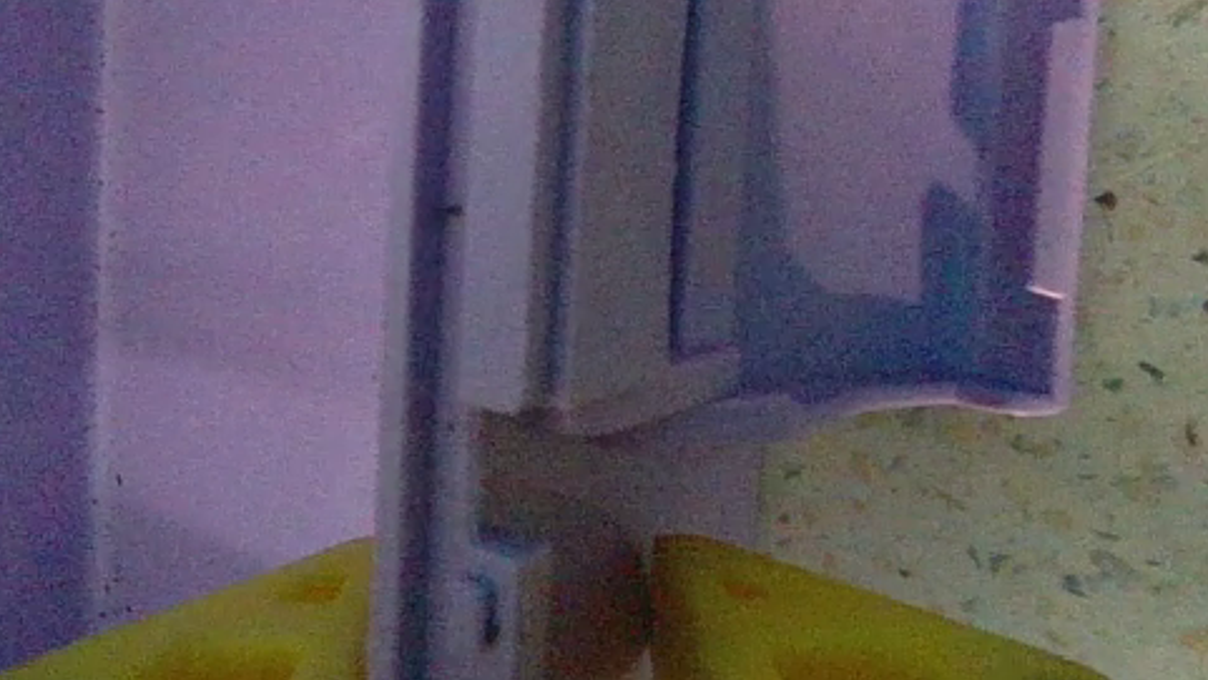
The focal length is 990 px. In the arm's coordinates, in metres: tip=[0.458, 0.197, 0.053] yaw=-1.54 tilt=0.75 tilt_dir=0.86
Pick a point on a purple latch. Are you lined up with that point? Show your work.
Purple latch: pixel (912, 189)
Going straight down, the gripper lands at: (706, 494)
Gap right in the picture ≈ 0.027 m
Gap up in the picture ≈ 0.038 m
Picture right, in the arm's axes = (cos(yaw), sin(yaw)) = (cos(-1.54), sin(-1.54)) = (0.031, -1.000)
Picture up, in the arm's axes = (-sin(yaw), cos(yaw)) = (1.000, 0.031)
Move = gap right × picture right + gap up × picture up = 0.027 × (0.031, -1.000) + 0.038 × (1.000, 0.031) = (0.039, -0.026) m
Target = tip + move = (0.458, 0.197) + (0.039, -0.026) = (0.497, 0.171) m
Distance to move = √(0.039² + (-0.026)²) = 0.047 m
Lined up (within 0.02 m)? 0.047 ≥ 0.02, so no
